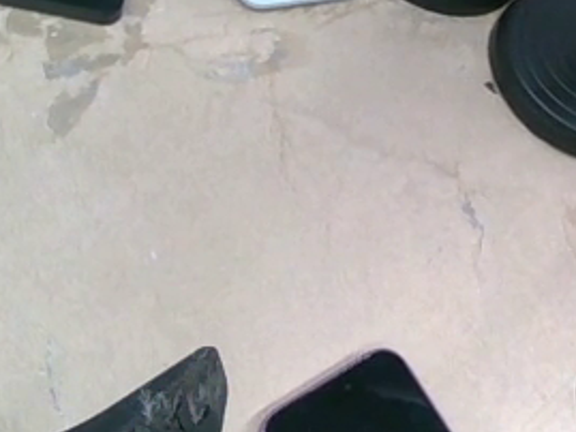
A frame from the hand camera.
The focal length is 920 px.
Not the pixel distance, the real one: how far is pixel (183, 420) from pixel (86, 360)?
approx 25.8 centimetres
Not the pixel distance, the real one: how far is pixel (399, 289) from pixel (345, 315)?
approx 2.9 centimetres
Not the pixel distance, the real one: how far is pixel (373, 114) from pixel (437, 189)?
approx 4.9 centimetres
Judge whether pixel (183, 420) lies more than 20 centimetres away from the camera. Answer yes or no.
no
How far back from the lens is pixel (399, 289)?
The depth is 41.9 centimetres.
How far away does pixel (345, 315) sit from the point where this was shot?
About 40.8 centimetres.
